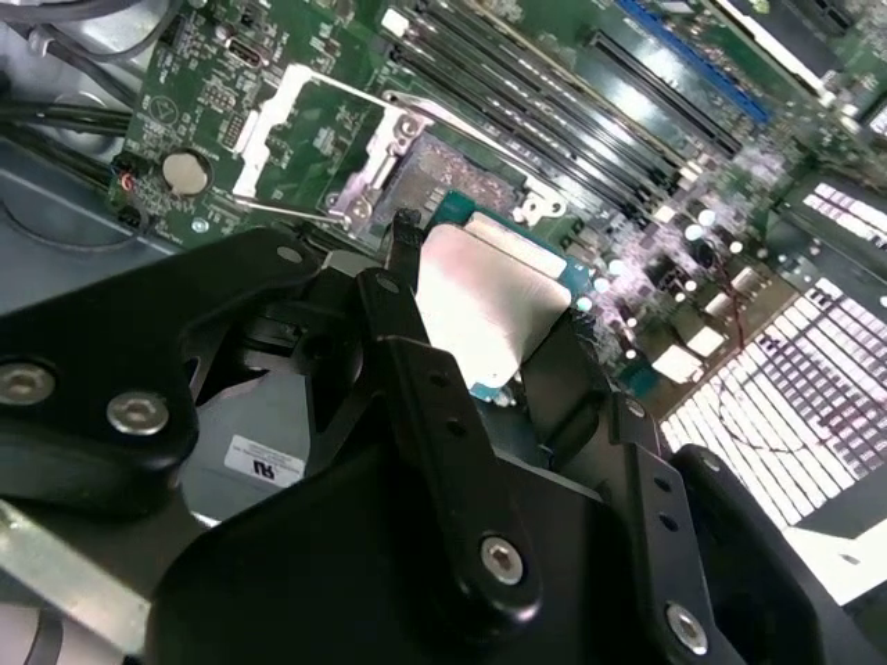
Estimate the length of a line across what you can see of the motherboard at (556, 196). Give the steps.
Real size ≈ 34.0 cm
Opposite edges: (110, 196), (801, 196)
Size in pixels = 801 - 110 = 691 px
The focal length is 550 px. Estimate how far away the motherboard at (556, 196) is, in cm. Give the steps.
Distance = focal length * real size / size in pixels = 550 * 34.0 / 691 = 27.1 cm
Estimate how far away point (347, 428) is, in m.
0.09
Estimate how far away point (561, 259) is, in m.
0.14
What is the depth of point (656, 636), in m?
0.06
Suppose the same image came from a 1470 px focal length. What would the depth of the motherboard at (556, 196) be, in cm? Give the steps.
Distance = focal length * real size / size in pixels = 1470 * 34.0 / 691 = 72.3 cm
